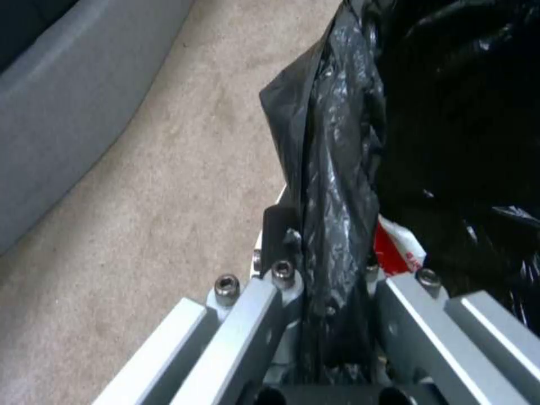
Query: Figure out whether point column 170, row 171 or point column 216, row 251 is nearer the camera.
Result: point column 216, row 251
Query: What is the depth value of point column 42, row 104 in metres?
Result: 0.424
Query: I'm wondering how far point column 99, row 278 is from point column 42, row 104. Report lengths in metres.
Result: 0.223
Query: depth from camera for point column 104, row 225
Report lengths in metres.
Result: 0.487
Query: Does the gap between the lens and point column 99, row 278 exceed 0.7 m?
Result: no
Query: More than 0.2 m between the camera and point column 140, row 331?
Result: yes
